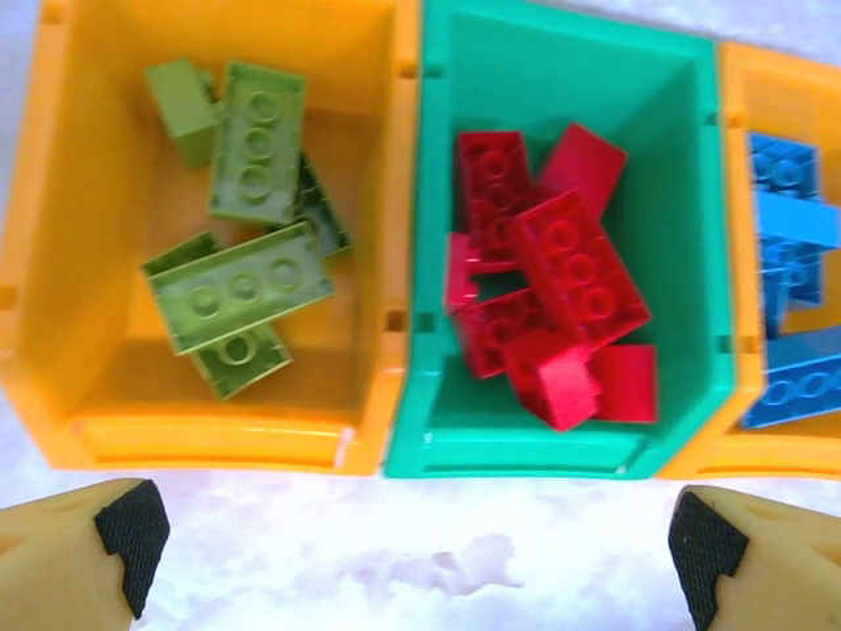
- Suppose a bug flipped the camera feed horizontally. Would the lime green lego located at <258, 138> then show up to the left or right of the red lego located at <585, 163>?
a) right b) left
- a
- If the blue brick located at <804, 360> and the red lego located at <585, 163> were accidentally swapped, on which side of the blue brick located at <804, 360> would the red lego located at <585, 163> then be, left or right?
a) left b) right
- b
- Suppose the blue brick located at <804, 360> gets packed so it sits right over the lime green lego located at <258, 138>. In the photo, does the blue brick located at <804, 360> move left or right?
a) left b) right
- a
